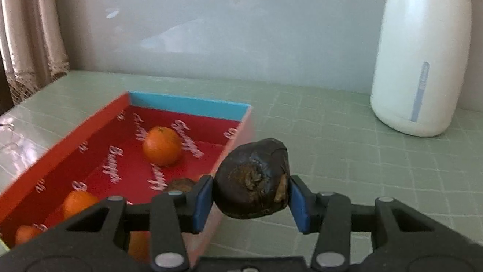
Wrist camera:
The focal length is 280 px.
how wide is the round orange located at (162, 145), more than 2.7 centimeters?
yes
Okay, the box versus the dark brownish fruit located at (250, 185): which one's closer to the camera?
It's the dark brownish fruit.
